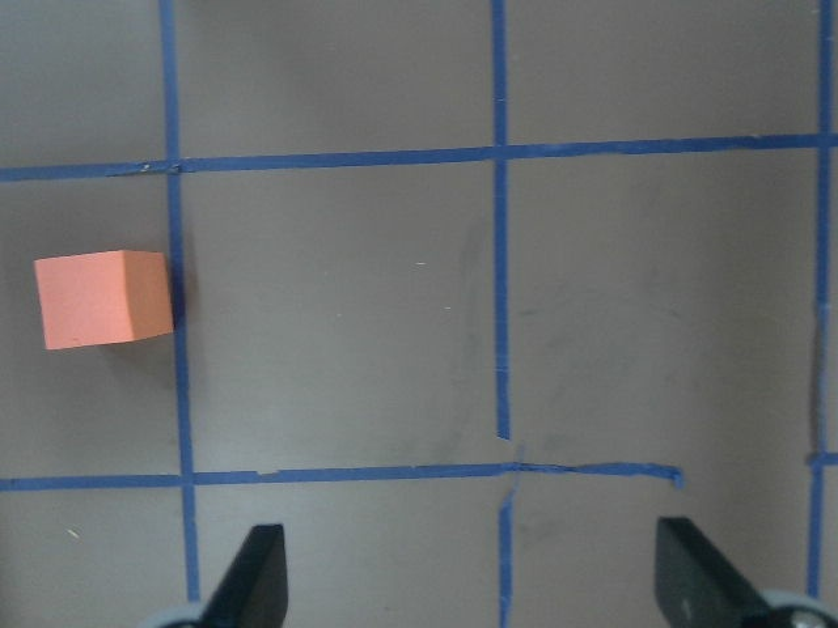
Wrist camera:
The orange block located at (100, 297) sits 0.33m from the gripper's fingertips.
